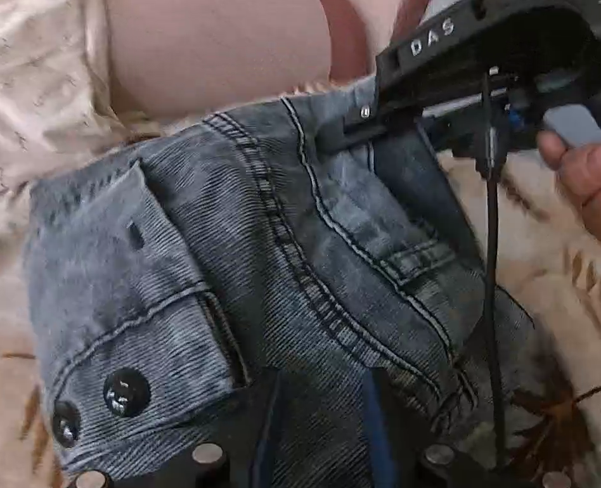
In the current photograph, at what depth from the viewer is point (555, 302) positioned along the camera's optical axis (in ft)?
0.76

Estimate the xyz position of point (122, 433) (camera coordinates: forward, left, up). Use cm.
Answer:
(9.7, 5.4, -5.5)

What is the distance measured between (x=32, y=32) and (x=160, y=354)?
441 mm

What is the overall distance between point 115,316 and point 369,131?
12.2 centimetres

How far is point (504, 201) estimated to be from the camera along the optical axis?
34.8 centimetres

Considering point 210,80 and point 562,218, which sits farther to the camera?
point 210,80

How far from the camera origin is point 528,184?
38.7 centimetres

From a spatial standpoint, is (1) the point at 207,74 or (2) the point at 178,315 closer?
(2) the point at 178,315

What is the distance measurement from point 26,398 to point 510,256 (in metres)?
0.34

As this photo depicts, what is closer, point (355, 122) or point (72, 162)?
point (355, 122)

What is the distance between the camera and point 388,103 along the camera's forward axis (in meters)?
0.14

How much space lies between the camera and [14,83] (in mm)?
295

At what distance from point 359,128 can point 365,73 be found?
0.54 metres

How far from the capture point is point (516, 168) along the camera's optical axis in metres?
0.41

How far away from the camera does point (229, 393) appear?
0.11 metres

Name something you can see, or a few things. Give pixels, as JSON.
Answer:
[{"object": "jeans", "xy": [263, 255]}]

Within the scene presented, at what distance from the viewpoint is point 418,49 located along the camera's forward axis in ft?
0.39

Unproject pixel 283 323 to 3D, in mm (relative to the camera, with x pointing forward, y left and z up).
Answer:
(123, 5, -25)
